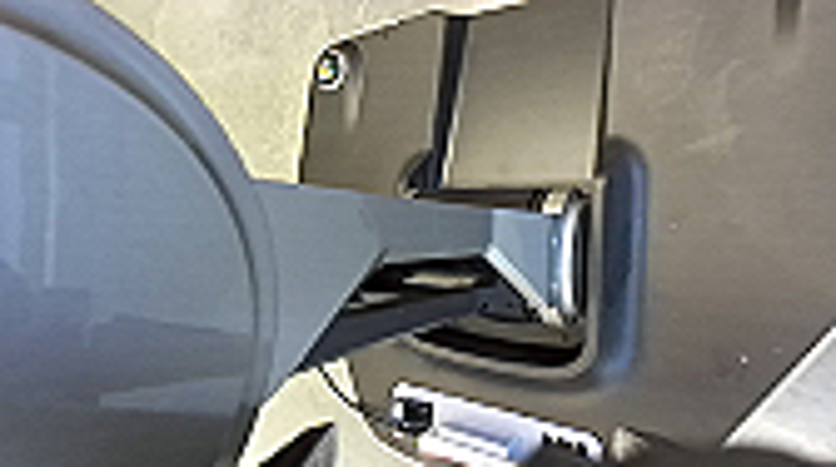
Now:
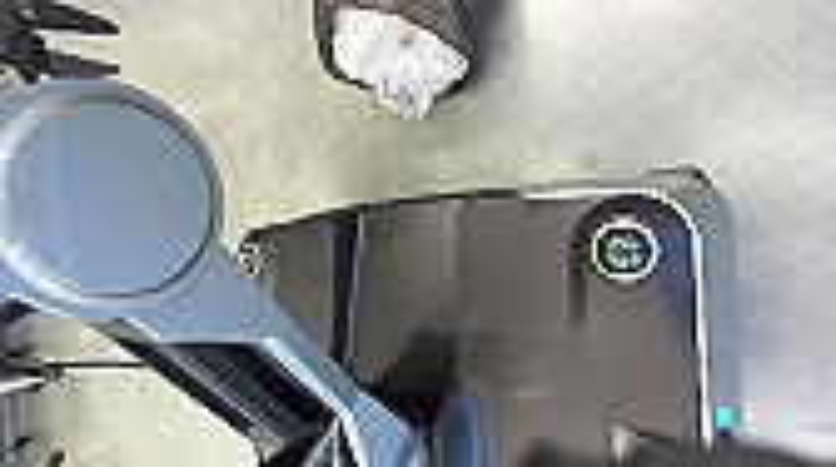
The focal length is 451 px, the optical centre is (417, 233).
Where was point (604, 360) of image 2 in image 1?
[820, 84]
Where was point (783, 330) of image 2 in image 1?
out of view
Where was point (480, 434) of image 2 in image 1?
[642, 191]
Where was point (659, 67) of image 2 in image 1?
out of view
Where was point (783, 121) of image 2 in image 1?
out of view
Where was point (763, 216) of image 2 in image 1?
out of view
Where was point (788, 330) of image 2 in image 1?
out of view
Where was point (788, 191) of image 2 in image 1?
out of view
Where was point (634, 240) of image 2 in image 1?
out of view
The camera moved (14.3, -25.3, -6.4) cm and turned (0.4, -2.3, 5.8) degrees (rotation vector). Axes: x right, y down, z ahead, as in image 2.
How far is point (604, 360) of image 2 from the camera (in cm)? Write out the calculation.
Same point in image 1: (820, 84)
Lens distortion: small
Without the rotation = (820, 84) rotated by (-0.4, 2.3, -5.8) degrees = (835, 40)
Parallax in y = 40 - 360 = -320 px
Pixels from centre = 40 - 233 = -193 px
Depth = (focal length * move down - pixels from centre * move ahead) / parallax = (451 * (-25.3) - (-193) * (-6.4)) / (-320) = (-11410.3 - 1235.2) / (-320) = -12645.5 / (-320) = 39.5 cm
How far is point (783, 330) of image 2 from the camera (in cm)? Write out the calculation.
Same point in image 1: out of view, so can't triangulate
Depth by eye: about 54.0 cm
